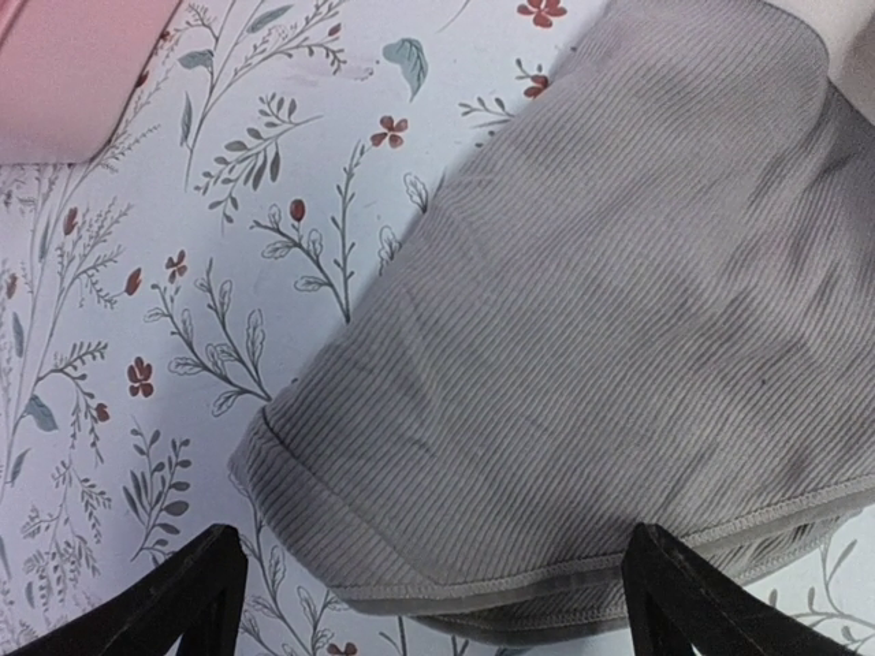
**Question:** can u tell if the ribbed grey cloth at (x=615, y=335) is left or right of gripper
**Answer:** I'd say right.

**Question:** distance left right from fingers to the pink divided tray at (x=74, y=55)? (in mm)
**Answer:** About 157 millimeters left, I think.

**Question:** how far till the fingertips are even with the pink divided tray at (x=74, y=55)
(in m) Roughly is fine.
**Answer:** About 0.11 meters, forward only.

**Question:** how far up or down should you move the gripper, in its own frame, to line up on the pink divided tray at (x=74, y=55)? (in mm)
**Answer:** Move 133 millimeters up.

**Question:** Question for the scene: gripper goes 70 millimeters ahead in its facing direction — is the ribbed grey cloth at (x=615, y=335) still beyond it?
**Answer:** no

